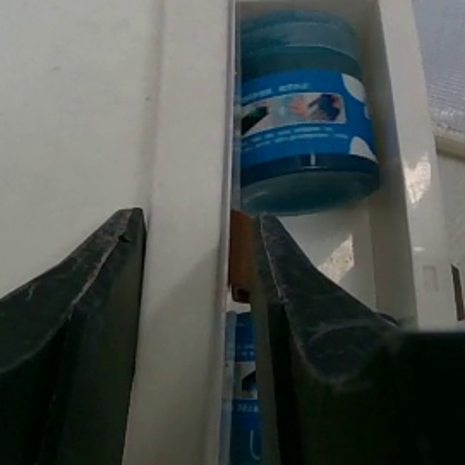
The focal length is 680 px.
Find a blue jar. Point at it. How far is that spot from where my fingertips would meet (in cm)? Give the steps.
Where the fingertips would meet: at (197, 230), depth ~ 14.9 cm
Blue jar: at (309, 148), depth ~ 25.5 cm
Ahead = object depth - fingertip depth = 25.5 - 14.9 = 10.6 cm
Right of the fingertips ~ 3.8 cm
Down from the fingertips ~ -1.9 cm
Distance = sqrt(ahead**2 + right**2 + down**2) = sqrt(10.6**2 + 3.8**2 + (-1.9)**2) = 11.4 cm
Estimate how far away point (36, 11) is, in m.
0.164
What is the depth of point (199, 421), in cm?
12.1
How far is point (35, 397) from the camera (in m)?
0.062
